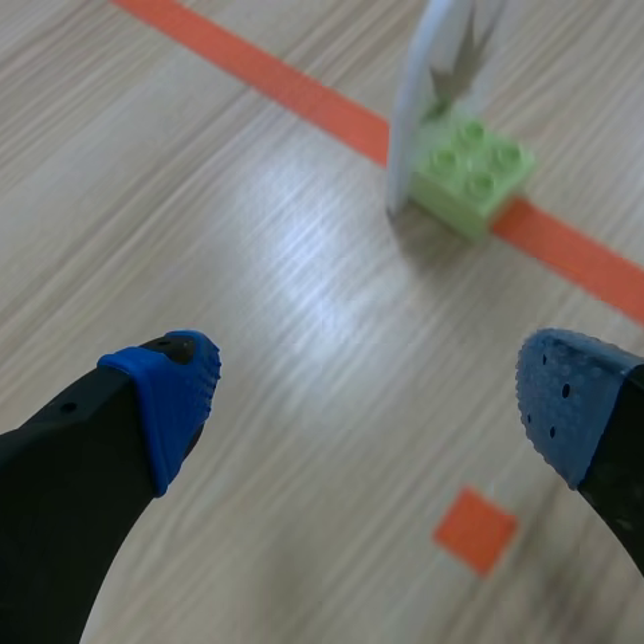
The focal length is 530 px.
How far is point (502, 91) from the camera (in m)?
0.226
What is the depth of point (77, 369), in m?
0.199
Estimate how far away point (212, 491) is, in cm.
17.6
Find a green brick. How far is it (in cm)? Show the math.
Pixel: (470, 171)
Opposite edges: (432, 214), (488, 131)
Apparent size = sqrt((488 - 432)^2 + (214 - 131)^2) = 100 px
Physical size: about 3.5 cm
Depth = focal length * physical size / apparent size = 530 * 3.5 / 100 = 18.6 cm
